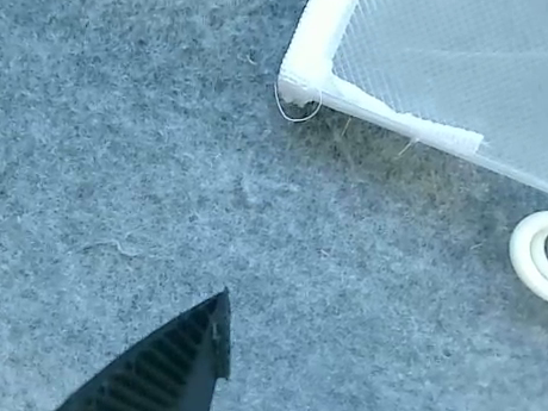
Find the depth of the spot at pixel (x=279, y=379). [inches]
Around 8.0 in.
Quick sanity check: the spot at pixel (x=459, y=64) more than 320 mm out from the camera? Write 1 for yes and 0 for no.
0
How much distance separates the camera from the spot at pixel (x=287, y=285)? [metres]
Around 0.197 m.
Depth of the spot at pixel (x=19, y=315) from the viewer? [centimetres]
Around 20.9 cm.
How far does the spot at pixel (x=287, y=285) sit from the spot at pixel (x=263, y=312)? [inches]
Around 0.6 in.
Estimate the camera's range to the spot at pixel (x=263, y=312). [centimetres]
Around 19.9 cm.
